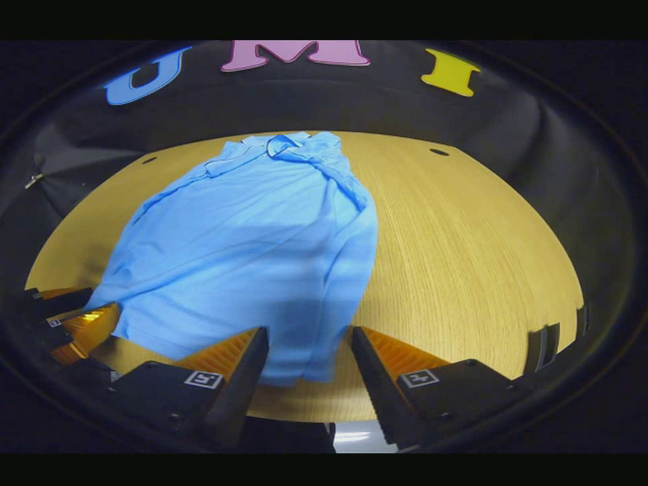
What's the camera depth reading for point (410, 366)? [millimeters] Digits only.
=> 81
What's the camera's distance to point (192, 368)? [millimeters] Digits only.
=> 66
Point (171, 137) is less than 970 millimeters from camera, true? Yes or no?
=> Yes.
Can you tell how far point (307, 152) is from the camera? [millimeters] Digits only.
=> 370
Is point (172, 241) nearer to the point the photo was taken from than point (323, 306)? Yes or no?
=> No.
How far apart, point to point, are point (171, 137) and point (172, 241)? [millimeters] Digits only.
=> 642
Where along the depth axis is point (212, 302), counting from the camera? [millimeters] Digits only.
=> 165
